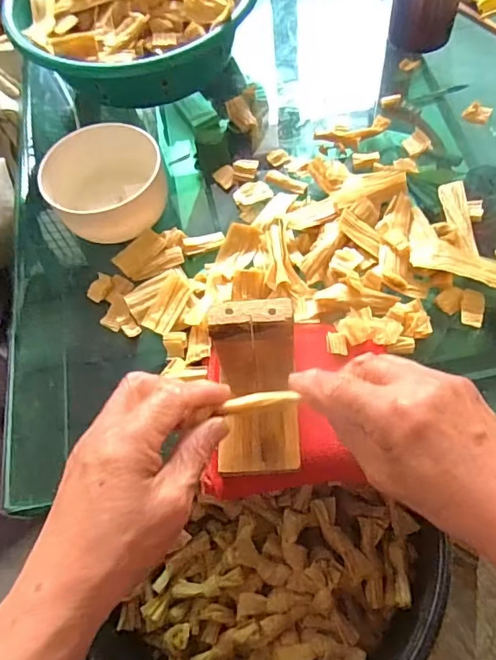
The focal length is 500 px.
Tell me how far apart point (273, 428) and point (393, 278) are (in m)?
0.171

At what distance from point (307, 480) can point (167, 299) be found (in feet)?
0.644

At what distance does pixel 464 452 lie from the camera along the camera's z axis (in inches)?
9.84

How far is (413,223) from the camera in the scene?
46.7cm

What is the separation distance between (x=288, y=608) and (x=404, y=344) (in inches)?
10.46

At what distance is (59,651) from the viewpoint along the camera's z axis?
221mm

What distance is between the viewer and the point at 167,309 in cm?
44.8

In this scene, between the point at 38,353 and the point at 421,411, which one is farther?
the point at 38,353

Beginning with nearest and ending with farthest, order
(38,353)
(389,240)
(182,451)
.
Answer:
(182,451) → (389,240) → (38,353)

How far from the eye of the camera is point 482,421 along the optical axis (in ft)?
0.872

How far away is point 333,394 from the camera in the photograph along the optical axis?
28.6 cm

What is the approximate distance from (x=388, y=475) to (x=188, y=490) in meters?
0.110

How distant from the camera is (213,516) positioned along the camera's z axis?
19.87 inches

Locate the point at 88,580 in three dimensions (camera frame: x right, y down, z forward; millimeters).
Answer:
(-73, 116, 230)

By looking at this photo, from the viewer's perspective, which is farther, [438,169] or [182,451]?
[438,169]

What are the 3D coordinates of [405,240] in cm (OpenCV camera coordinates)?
(14.0, -7.8, 44.4)

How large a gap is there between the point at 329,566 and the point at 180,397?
267 millimetres

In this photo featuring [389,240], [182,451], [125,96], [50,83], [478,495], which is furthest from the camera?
[50,83]

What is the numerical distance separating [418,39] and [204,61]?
0.811ft

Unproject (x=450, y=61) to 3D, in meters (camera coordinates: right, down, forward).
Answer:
(0.381, -0.502, 0.954)

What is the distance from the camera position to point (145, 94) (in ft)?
1.798

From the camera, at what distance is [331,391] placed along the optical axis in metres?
0.288
